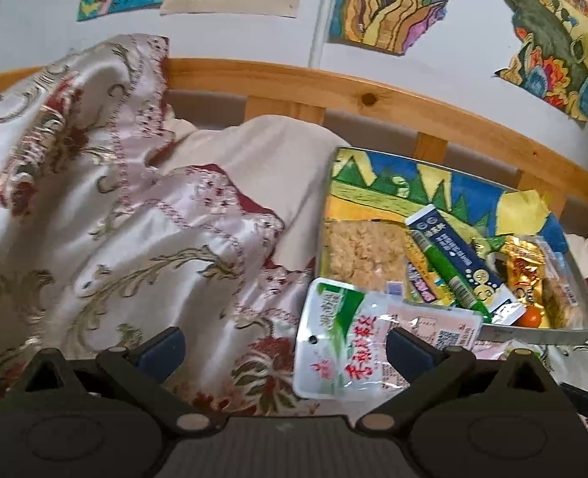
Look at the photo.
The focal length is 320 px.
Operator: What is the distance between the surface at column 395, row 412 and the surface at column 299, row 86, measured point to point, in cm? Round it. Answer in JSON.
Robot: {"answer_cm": 44}
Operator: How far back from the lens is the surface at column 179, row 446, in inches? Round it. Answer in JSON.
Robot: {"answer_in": 2}
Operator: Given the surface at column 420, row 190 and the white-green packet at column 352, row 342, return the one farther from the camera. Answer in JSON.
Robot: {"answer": "surface at column 420, row 190"}
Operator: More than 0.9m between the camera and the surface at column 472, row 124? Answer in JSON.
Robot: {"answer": false}
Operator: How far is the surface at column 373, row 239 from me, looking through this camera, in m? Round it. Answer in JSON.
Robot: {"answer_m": 0.30}
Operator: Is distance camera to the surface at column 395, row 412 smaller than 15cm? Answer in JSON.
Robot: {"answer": true}
